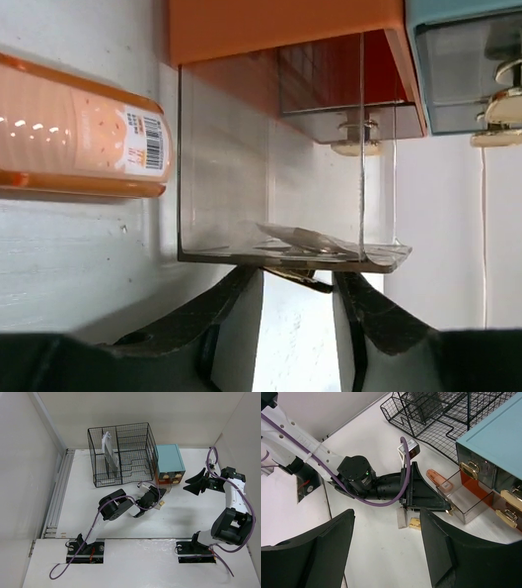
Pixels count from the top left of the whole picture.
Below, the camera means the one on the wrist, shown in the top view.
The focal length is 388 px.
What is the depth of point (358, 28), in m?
0.099
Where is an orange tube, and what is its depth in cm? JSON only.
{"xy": [75, 126], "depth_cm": 7.8}
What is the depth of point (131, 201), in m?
0.110
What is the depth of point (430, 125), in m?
0.204
